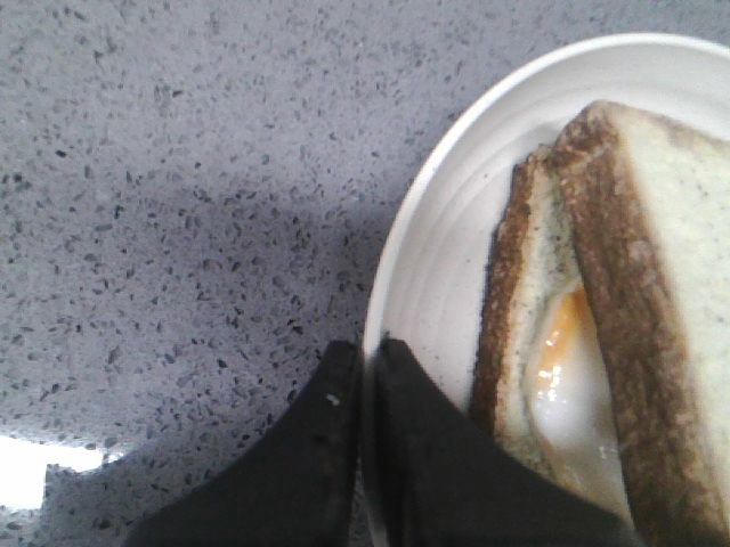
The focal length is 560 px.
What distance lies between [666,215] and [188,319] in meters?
0.117

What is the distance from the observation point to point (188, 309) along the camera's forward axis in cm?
14.6

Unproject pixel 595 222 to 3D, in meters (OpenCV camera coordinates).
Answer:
(0.056, -0.006, 0.136)

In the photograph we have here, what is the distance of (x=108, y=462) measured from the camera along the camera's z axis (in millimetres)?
135

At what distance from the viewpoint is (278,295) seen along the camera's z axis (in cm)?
15.2

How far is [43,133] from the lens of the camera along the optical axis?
0.147m

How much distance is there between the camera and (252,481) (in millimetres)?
69

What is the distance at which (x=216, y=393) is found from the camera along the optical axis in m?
0.143

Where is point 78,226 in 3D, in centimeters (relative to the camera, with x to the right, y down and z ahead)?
(-7.4, -0.6, 14.5)

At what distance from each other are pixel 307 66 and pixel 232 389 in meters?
0.095

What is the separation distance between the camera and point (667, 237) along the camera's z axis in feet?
0.397

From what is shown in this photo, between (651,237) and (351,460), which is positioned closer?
(351,460)

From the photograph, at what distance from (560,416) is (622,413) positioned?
2.2 centimetres

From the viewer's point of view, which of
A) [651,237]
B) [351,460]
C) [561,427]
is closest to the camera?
[351,460]

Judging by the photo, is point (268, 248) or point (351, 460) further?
point (268, 248)

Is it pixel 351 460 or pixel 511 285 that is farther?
pixel 511 285

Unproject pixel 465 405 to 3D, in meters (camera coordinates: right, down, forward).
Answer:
(0.026, 0.041, 0.148)

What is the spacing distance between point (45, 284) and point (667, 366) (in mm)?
144

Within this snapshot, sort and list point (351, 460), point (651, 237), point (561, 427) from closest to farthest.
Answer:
1. point (351, 460)
2. point (651, 237)
3. point (561, 427)

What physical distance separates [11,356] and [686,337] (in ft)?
0.497

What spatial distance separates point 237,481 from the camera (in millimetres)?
69

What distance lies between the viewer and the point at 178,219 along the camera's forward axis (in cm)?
15.1

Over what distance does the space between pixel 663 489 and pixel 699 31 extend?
173mm
